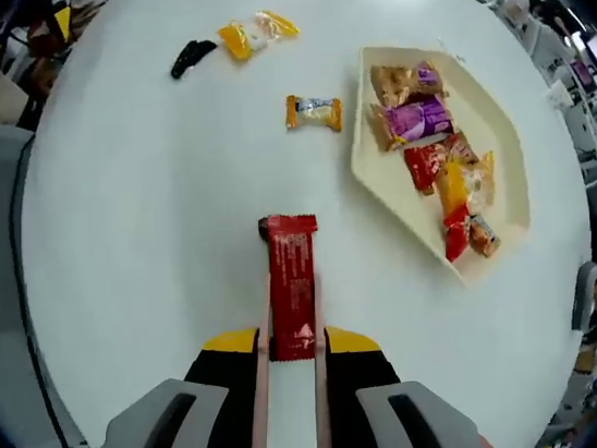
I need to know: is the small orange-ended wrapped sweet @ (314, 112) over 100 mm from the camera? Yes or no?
yes
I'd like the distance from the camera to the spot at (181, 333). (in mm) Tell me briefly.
The camera depth at the spot at (181, 333) is 132 mm.
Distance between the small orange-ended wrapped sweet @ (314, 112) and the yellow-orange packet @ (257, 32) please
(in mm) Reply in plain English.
Straight-line distance, the small orange-ended wrapped sweet @ (314, 112) to the yellow-orange packet @ (257, 32): 102 mm.
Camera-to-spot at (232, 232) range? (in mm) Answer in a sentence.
The spot at (232, 232) has a depth from the camera of 144 mm.
